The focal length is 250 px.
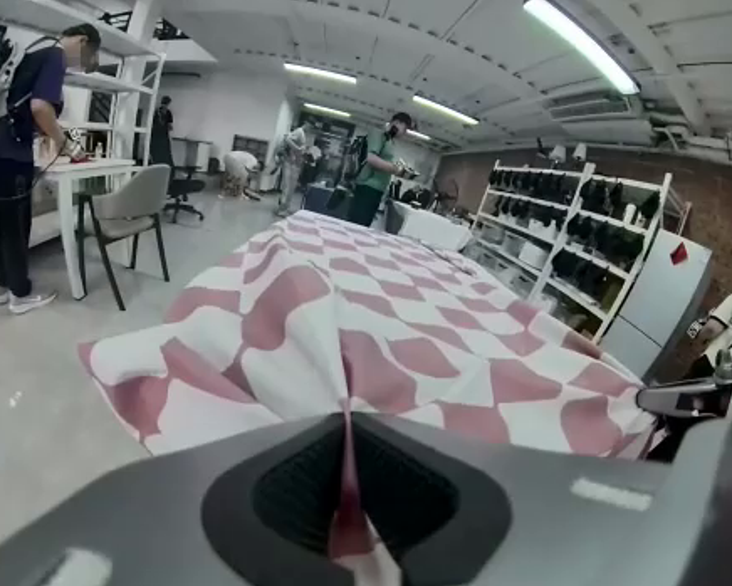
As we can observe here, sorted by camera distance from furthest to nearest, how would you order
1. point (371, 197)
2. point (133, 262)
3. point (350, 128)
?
point (350, 128)
point (371, 197)
point (133, 262)

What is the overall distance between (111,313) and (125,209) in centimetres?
62.0

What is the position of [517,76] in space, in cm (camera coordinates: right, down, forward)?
(204.8, -281.0, 245.2)

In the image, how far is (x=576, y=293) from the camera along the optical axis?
2.328m

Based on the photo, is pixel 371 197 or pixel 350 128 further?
pixel 350 128

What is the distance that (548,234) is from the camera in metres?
2.824

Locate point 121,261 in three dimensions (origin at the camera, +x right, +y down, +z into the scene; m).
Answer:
(-1.934, -0.250, 1.496)

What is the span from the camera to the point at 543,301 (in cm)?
276.4

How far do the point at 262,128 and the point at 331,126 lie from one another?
158.3 centimetres

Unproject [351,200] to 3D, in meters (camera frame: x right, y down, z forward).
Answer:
(-0.141, -0.958, 2.523)

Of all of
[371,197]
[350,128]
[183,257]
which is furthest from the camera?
[350,128]

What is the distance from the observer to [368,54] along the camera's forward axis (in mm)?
3068

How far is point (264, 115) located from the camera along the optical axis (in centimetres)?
470.1

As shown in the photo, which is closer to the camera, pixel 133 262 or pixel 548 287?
pixel 133 262

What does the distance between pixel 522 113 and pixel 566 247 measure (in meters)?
2.537

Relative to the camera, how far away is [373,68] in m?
3.515

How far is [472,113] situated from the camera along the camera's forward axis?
4126mm

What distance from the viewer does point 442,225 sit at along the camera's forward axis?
2.285m

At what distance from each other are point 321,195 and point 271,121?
3.106m

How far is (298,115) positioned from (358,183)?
4.445 m

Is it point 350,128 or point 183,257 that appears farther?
point 350,128

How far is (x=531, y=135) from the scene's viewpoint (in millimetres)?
3964

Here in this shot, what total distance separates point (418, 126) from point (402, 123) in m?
3.776
